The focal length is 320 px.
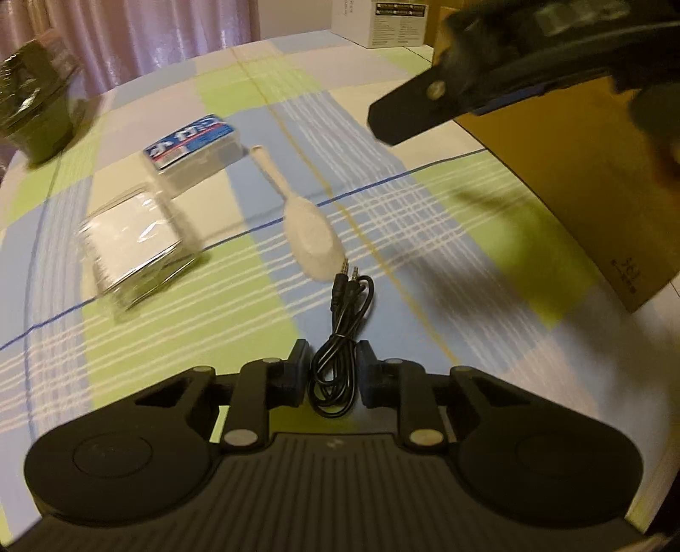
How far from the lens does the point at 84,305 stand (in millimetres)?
182

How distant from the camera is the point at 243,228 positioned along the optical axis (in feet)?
0.73

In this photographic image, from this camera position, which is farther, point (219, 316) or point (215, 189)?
point (215, 189)

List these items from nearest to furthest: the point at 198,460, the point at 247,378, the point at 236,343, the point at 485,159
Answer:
1. the point at 198,460
2. the point at 247,378
3. the point at 236,343
4. the point at 485,159

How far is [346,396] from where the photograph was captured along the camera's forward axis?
0.15 meters

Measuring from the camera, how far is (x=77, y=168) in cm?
26.9

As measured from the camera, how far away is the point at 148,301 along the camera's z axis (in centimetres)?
18.8

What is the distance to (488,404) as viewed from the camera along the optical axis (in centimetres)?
6.9

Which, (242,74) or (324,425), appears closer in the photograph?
(324,425)

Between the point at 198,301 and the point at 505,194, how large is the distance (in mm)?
266

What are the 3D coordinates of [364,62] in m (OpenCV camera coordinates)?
(0.045, -0.316, 0.405)

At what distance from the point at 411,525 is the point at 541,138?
0.966ft

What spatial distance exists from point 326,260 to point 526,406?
150mm

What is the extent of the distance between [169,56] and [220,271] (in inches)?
53.15

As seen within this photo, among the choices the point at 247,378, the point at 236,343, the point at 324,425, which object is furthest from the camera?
the point at 236,343

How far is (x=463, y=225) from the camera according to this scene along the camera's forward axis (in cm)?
23.0

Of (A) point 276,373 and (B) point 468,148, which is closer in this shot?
(A) point 276,373

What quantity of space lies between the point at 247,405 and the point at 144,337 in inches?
5.56

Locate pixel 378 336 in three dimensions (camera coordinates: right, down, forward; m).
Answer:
(0.025, 0.038, 0.180)

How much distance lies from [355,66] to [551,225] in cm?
34.4

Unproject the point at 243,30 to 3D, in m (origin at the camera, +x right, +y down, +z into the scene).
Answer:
(-0.395, -1.047, 1.044)

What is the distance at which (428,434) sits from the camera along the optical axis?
0.202ft

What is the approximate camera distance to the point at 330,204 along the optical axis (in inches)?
9.33
